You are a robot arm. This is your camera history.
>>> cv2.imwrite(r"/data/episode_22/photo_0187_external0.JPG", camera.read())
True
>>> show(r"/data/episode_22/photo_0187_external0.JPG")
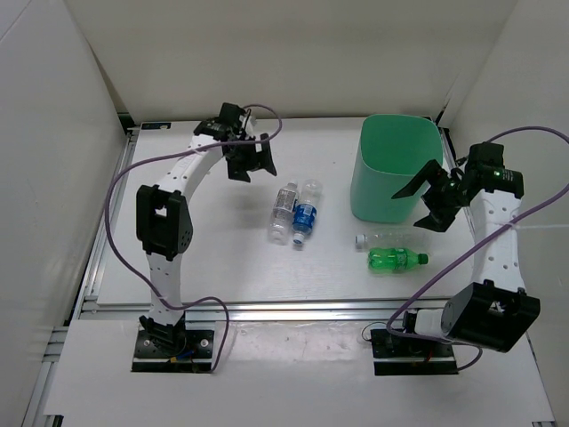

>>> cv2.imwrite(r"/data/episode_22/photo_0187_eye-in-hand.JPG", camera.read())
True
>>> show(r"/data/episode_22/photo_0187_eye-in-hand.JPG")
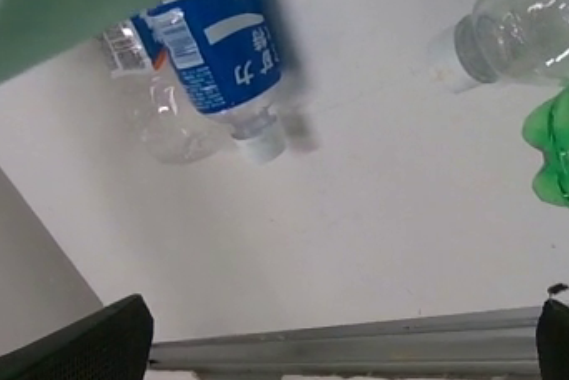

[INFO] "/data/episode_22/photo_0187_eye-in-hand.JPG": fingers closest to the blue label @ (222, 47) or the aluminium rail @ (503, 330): The blue label.
